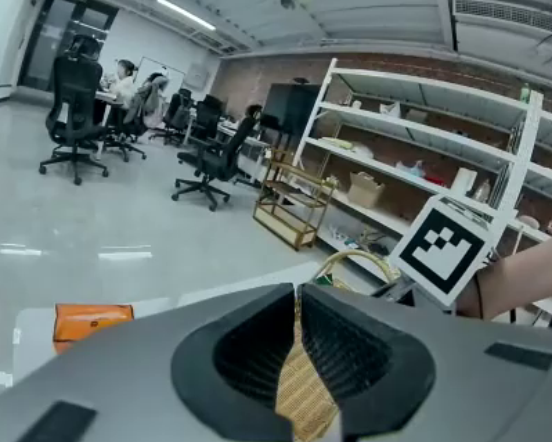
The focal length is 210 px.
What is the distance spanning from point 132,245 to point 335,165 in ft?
7.54

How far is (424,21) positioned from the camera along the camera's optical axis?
1.35 meters

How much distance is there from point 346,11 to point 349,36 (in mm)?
590

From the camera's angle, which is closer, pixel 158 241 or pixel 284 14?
pixel 158 241

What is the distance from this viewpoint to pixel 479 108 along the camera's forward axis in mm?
1143

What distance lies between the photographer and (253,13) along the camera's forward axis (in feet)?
8.30

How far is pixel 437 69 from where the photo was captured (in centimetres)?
154.6

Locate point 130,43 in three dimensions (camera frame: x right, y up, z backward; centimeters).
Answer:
(-330.6, 361.5, -308.2)

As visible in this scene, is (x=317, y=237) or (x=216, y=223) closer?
(x=216, y=223)

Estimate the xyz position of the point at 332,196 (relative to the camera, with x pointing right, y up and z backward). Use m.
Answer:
(0.537, 0.229, -1.923)

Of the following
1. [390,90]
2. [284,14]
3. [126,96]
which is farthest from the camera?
[284,14]

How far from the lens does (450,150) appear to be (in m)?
1.49

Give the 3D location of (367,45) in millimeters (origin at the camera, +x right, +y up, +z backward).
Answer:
(1165, 2258, -1956)

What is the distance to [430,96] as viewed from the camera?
1.43 meters

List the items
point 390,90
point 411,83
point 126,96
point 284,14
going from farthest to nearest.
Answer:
1. point 284,14
2. point 126,96
3. point 390,90
4. point 411,83

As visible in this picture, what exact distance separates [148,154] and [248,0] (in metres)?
2.94

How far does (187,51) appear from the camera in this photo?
3979 millimetres

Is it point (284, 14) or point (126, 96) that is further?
point (284, 14)

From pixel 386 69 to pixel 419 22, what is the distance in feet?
2.39

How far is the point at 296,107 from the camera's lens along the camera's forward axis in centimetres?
248.2

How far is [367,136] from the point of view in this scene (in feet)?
7.28

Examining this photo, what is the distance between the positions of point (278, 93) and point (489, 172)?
9.178 feet

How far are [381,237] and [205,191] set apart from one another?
76.24 inches
